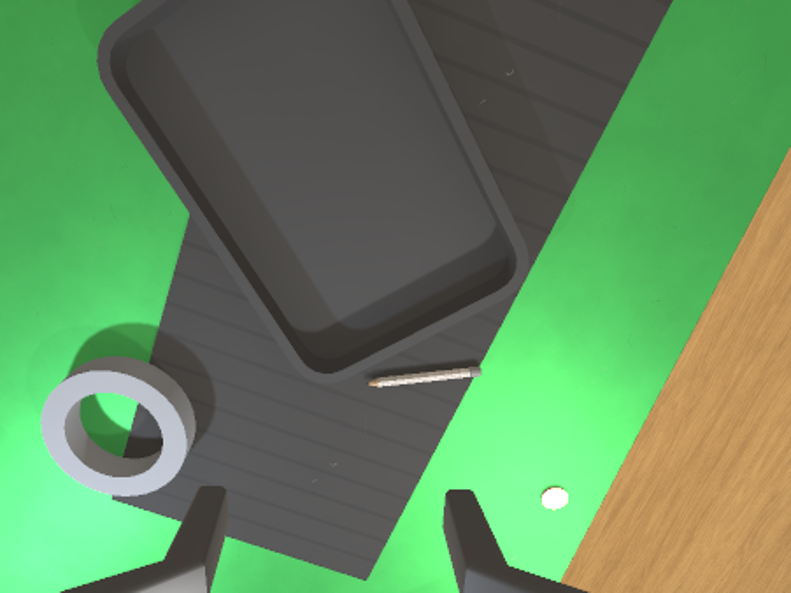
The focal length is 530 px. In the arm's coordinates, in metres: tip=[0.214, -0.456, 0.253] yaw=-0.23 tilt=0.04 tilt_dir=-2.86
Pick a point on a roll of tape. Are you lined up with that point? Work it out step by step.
Roll of tape: at (100, 462)
Spot straight below the gripper: (348, 262)
Error right in the image ~ -0.196 m
Error up in the image ~ -0.167 m
Image right, in the arm's axes = (cos(yaw), sin(yaw)) = (cos(-0.23), sin(-0.23)) = (0.974, -0.228)
Image up, in the arm's axes = (-sin(yaw), cos(yaw)) = (0.228, 0.974)
Move = error right * image right + error up * image up = -0.196 * (0.974, -0.228) + (-0.167) * (0.228, 0.974) = (-0.229, -0.118) m
New position = tip + move = (0.214, -0.456) + (-0.229, -0.118) = (-0.015, -0.574) m
Length of the move = sqrt((-0.229)**2 + (-0.118)**2) = 0.258 m
Lined up (within 0.02 m)? 0.258 >= 0.02, so no
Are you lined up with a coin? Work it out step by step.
Coin: at (555, 497)
Spot straight below the gripper: (348, 262)
Error right in the image ~ 0.173 m
Error up in the image ~ -0.197 m
Image right, in the arm's axes = (cos(yaw), sin(yaw)) = (cos(-0.23), sin(-0.23)) = (0.974, -0.228)
Image up, in the arm's axes = (-sin(yaw), cos(yaw)) = (0.228, 0.974)
Move = error right * image right + error up * image up = 0.173 * (0.974, -0.228) + (-0.197) * (0.228, 0.974) = (0.124, -0.231) m
New position = tip + move = (0.214, -0.456) + (0.124, -0.231) = (0.338, -0.687) m
Length of the move = sqrt(0.124**2 + (-0.231)**2) = 0.262 m
Lined up (within 0.02 m)? 0.262 >= 0.02, so no
